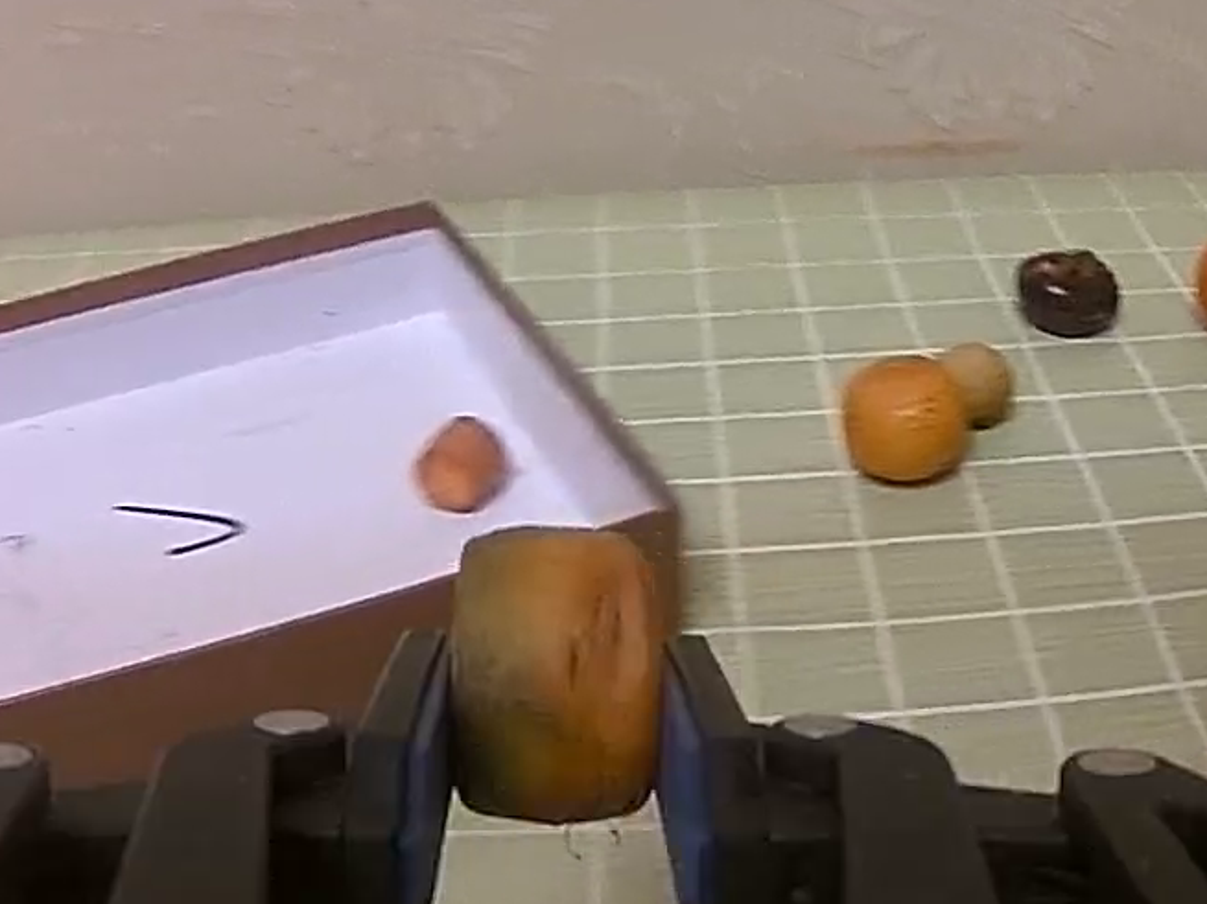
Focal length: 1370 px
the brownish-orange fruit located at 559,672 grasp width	0.022 metres
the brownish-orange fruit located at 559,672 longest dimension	0.031 metres
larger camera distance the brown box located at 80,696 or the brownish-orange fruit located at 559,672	the brown box
